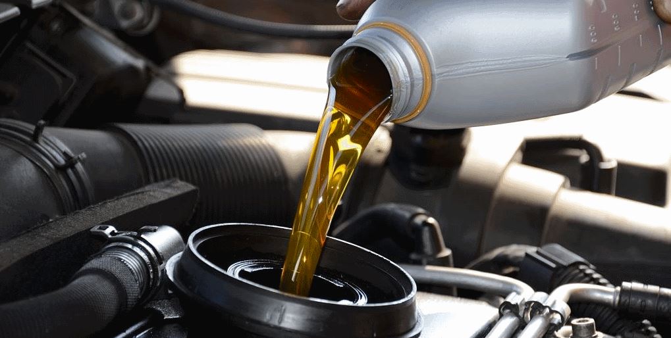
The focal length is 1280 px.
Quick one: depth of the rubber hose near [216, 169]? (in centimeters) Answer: 79.8 centimetres
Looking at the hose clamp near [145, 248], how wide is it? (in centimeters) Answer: 3.5 centimetres
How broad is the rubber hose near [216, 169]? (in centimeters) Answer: 6.9 centimetres
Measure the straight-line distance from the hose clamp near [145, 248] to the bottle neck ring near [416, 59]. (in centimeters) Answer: 15.6 centimetres
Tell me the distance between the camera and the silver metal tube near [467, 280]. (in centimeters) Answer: 69.4 centimetres
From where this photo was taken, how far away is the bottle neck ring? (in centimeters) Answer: 55.1 centimetres
